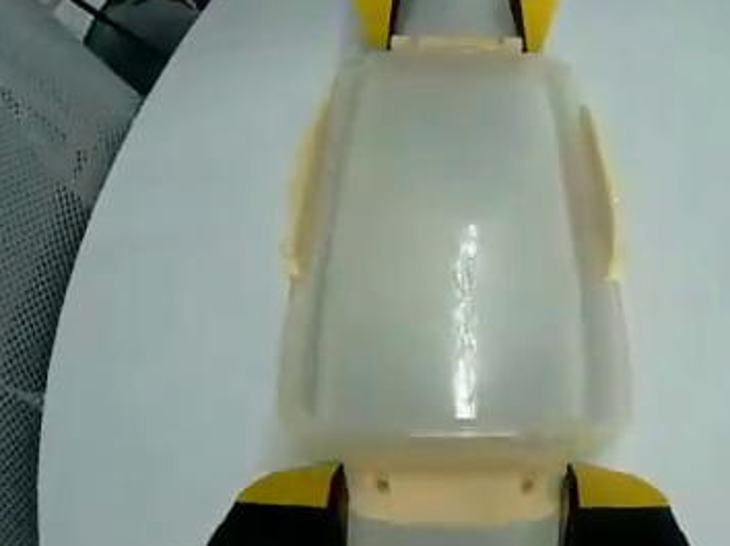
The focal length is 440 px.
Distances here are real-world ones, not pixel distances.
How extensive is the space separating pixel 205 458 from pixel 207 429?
0.034ft

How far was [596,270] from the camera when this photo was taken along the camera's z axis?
0.448 ft

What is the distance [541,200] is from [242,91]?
15.8 centimetres

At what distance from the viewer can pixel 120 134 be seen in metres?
0.22

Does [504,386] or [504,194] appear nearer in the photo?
[504,386]

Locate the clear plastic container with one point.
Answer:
(454, 256)

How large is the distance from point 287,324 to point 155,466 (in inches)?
3.02

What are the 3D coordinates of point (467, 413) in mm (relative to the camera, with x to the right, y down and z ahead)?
(30, 43, 126)

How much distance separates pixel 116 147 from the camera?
21.8 cm

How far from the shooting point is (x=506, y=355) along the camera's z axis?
0.13 metres

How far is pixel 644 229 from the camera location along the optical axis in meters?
0.14

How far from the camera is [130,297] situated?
167 mm

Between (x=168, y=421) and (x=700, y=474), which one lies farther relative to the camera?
(x=168, y=421)

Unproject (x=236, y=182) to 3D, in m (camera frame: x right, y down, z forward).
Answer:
(-0.057, -0.039, 0.182)

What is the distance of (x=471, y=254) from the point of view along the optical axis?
5.84 inches

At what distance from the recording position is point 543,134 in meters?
0.17

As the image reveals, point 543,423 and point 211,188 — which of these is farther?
point 211,188

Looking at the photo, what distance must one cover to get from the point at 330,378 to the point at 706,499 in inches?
5.49
